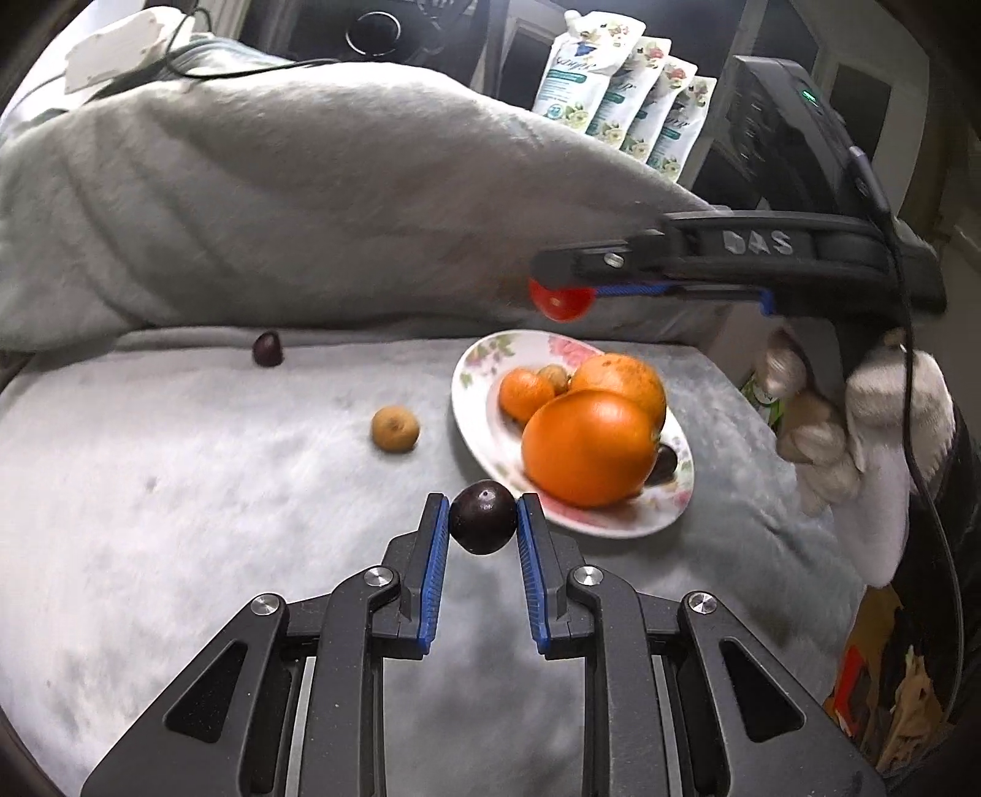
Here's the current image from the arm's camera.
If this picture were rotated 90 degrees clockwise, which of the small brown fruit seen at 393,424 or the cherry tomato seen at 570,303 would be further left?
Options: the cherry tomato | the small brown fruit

the small brown fruit

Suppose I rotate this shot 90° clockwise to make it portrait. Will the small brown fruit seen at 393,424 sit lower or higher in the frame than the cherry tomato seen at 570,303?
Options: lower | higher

higher

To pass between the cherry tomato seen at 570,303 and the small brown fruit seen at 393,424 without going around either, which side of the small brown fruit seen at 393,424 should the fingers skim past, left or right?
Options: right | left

right

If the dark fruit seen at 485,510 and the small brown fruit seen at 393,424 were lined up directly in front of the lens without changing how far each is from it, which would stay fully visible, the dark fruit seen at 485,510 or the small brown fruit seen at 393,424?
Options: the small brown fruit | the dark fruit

the dark fruit

